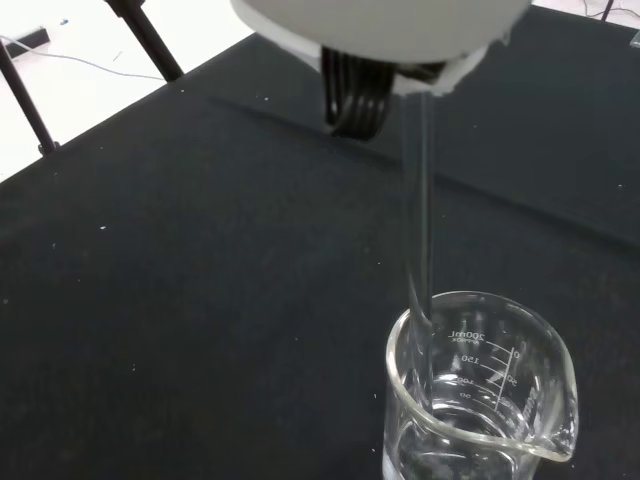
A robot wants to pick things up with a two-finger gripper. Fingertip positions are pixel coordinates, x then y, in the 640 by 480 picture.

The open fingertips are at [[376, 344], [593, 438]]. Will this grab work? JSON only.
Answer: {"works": true}

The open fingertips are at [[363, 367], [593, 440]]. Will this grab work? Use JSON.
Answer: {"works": true}

